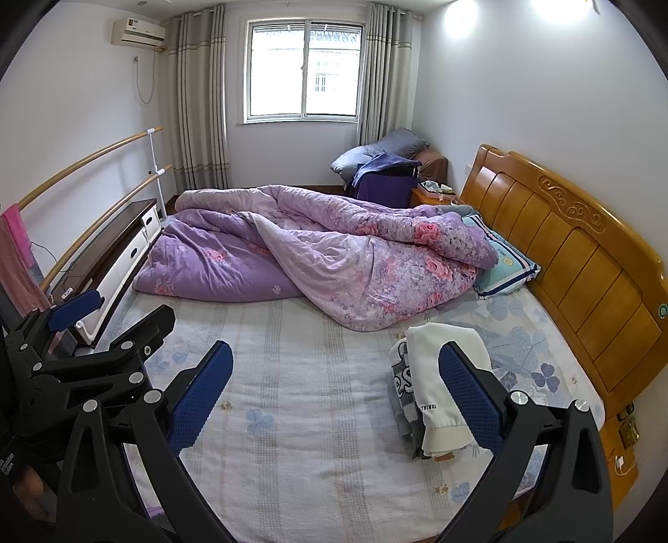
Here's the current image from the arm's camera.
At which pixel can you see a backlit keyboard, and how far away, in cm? Not visible
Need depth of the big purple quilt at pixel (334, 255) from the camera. 101.5 cm
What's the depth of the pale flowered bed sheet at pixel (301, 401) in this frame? 66.8 cm
